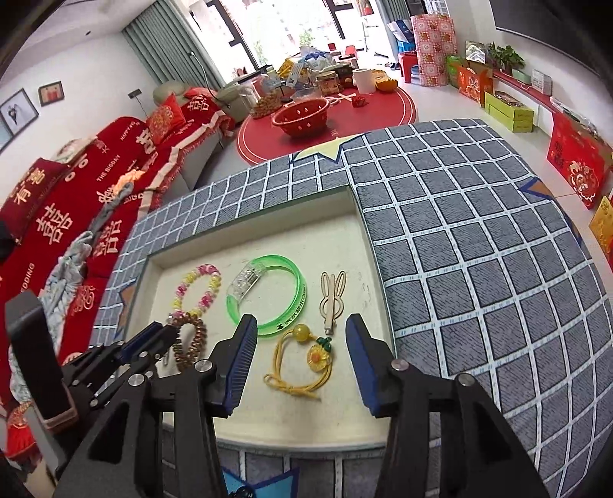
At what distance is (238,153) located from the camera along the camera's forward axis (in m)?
0.738

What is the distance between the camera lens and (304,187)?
0.288 metres

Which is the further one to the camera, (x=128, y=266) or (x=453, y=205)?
(x=128, y=266)

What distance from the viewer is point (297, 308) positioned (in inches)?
7.36

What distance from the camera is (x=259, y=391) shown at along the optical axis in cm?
16.6

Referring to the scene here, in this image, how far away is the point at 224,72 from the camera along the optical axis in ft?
7.930

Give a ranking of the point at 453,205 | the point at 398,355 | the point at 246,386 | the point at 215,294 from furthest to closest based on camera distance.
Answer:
the point at 215,294 > the point at 453,205 > the point at 246,386 > the point at 398,355

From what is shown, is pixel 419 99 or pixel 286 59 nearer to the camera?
pixel 286 59

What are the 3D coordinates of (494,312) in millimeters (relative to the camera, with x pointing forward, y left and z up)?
(131, -148, -39)

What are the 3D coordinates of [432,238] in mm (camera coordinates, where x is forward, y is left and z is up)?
(186, -118, 21)

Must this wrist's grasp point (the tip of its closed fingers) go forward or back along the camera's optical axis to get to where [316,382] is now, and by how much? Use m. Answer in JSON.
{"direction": "forward", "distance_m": 0.023}

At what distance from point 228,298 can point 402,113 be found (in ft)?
2.208

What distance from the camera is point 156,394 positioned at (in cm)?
6.4

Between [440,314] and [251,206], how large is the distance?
255 millimetres

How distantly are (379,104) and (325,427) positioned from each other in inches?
32.36

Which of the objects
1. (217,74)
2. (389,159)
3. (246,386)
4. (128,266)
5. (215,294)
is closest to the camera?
(246,386)

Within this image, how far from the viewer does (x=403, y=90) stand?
0.637 m

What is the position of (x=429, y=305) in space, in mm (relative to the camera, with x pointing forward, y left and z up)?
(157, -98, -33)

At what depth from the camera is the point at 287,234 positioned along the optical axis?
249 mm

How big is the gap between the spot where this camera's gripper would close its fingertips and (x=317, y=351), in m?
0.045

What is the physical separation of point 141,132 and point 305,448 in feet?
7.903

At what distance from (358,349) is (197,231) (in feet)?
0.995

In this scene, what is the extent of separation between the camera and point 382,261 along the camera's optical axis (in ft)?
0.636

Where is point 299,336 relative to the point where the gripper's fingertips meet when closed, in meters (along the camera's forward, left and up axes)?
(0.043, 0.002, -0.020)

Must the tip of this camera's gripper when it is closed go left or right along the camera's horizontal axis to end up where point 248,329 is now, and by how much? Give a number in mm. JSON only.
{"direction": "left", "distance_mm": 25}

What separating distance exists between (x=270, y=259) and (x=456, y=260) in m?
0.168

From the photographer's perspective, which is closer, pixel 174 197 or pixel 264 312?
pixel 264 312
